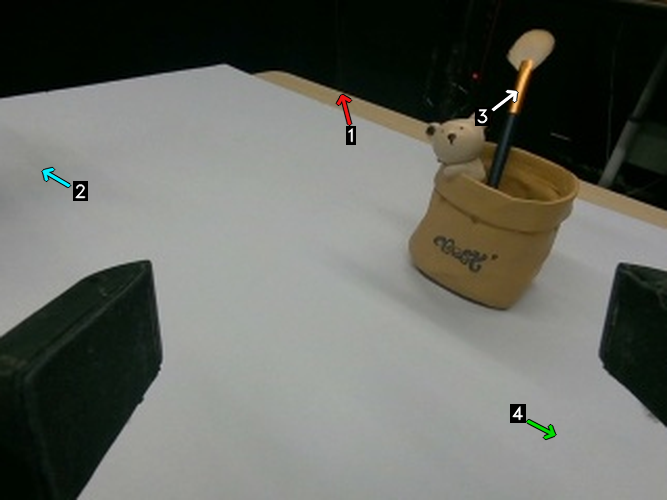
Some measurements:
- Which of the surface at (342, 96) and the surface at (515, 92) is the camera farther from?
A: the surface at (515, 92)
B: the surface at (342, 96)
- B
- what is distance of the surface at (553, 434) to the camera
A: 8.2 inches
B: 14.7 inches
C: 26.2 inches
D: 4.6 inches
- A
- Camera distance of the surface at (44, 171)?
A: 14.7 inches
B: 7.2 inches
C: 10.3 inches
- A
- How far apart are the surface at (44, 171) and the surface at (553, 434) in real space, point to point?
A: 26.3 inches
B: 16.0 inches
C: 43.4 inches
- B
